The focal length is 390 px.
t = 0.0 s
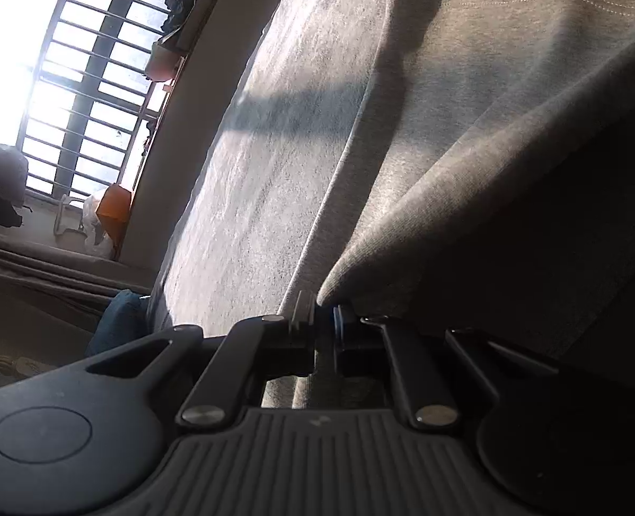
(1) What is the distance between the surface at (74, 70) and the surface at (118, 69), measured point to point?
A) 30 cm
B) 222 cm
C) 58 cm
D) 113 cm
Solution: A
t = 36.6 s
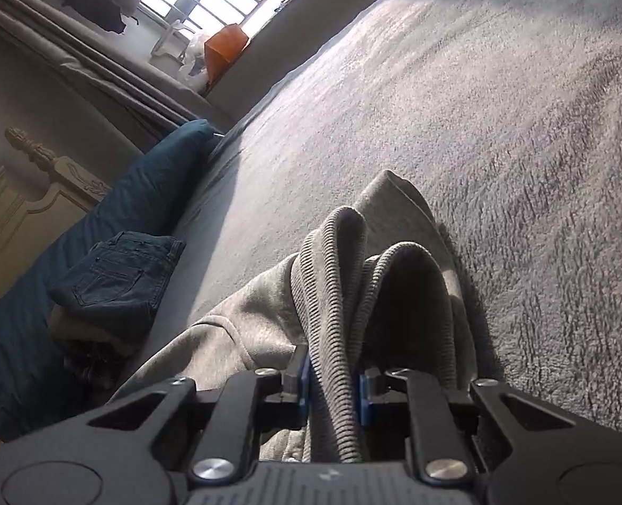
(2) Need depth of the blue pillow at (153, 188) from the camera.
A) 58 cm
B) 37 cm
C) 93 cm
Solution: C
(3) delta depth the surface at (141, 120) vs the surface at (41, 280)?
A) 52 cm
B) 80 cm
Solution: B
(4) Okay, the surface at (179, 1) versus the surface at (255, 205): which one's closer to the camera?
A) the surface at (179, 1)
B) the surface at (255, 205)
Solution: B
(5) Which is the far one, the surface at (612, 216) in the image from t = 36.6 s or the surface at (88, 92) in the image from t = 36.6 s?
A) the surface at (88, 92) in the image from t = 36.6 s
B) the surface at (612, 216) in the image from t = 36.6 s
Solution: A
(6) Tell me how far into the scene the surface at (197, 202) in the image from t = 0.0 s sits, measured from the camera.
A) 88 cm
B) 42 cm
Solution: A
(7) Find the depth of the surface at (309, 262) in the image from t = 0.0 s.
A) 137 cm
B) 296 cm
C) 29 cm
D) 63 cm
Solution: C
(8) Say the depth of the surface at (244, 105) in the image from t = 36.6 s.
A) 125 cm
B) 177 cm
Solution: B
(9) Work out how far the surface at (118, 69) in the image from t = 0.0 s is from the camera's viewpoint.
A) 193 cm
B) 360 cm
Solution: A
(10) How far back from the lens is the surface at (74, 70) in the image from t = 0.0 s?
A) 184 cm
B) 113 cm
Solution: A
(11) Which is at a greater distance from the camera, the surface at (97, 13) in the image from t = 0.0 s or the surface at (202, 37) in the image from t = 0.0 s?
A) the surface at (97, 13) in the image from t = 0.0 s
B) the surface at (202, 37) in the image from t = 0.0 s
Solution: A
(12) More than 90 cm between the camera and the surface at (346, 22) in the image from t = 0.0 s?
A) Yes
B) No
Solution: B
